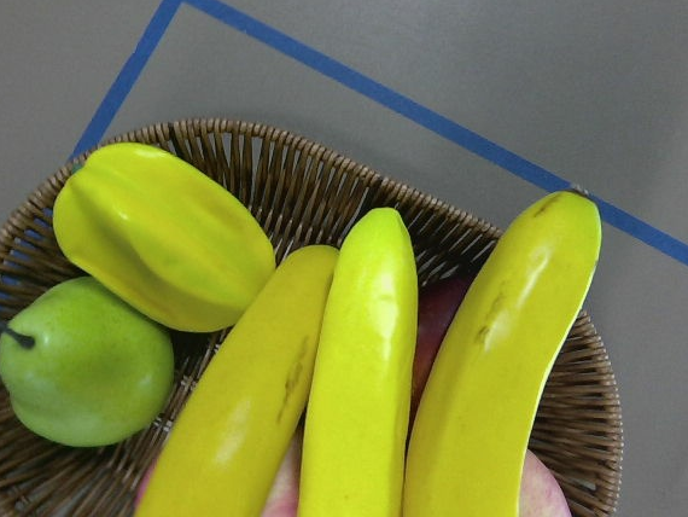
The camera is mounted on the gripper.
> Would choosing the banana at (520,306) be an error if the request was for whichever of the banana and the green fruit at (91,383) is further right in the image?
no
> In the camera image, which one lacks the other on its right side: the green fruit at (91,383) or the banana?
the banana
